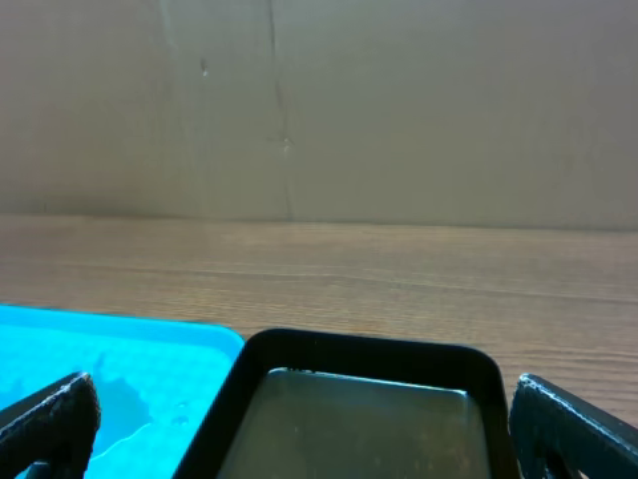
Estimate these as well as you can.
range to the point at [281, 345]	34.7 cm.
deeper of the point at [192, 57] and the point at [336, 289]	The point at [192, 57].
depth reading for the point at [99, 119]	64.7 cm.
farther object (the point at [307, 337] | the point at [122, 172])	The point at [122, 172].
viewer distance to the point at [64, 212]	76.2 cm.
